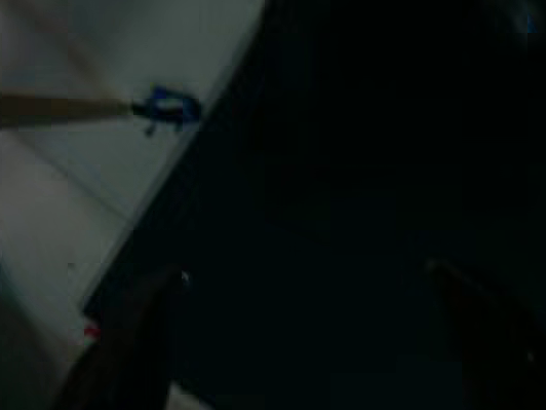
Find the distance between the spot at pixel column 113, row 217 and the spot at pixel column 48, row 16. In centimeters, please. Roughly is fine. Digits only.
15
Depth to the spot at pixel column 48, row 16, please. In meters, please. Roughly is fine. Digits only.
0.27
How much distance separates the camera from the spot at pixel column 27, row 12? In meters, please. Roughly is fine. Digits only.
0.27
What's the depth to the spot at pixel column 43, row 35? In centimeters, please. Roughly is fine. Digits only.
27
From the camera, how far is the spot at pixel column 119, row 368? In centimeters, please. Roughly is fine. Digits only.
7
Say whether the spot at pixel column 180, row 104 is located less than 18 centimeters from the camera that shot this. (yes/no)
no
